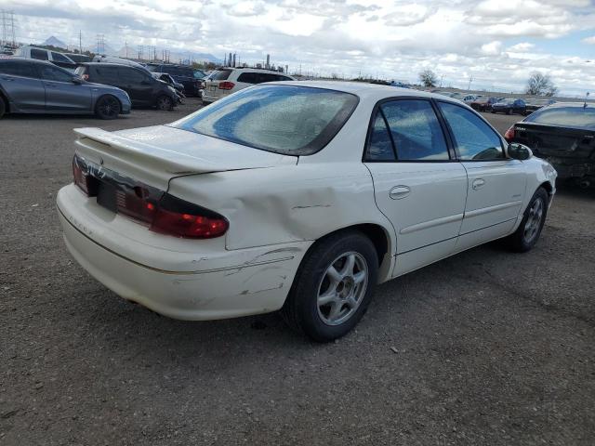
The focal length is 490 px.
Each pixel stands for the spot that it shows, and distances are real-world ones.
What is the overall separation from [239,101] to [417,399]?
7.64 ft

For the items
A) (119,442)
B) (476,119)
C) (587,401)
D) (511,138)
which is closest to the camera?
(119,442)

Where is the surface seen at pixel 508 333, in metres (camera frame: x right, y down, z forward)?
(1.45, 0.76, 3.36)

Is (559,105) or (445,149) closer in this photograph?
(445,149)

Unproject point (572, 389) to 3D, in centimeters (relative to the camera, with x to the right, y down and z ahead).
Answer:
(156, 95, 276)

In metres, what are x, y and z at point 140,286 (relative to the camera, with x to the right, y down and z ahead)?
(-0.77, 0.31, 2.41)

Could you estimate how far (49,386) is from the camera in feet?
7.93

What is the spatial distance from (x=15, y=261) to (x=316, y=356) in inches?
99.9

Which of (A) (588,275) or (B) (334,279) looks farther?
(A) (588,275)

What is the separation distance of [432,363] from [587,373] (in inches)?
37.1

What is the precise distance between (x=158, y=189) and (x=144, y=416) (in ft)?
3.54

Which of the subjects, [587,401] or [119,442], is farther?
[587,401]

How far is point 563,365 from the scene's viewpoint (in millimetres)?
3006

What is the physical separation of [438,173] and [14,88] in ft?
39.3

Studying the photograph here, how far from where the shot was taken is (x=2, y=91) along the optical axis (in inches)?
466

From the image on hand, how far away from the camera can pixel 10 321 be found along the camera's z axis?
9.70 feet

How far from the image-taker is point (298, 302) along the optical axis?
8.93 ft

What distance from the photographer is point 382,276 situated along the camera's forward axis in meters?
3.30

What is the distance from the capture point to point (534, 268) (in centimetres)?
466

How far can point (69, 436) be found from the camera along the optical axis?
2123 mm

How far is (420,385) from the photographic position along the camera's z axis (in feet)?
8.82

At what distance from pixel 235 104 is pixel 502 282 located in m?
2.72

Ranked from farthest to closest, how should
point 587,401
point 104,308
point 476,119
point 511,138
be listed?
1. point 511,138
2. point 476,119
3. point 104,308
4. point 587,401
